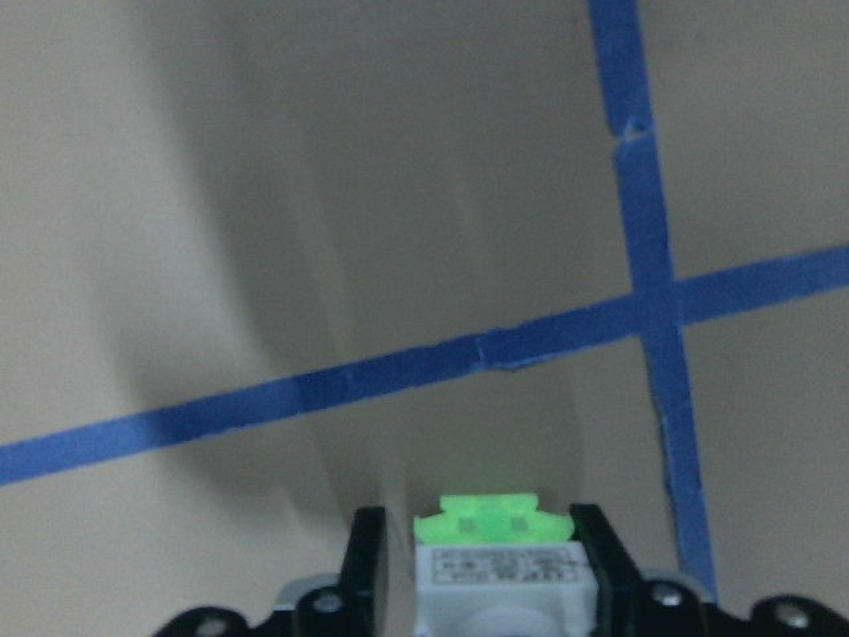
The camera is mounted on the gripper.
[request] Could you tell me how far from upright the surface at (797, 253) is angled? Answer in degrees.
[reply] 90
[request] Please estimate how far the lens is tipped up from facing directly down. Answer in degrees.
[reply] 14
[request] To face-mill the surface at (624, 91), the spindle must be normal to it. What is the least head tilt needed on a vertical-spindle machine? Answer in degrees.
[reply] 0
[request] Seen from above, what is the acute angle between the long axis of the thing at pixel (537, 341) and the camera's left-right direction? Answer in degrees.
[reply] 15
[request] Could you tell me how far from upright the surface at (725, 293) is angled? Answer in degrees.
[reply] 90
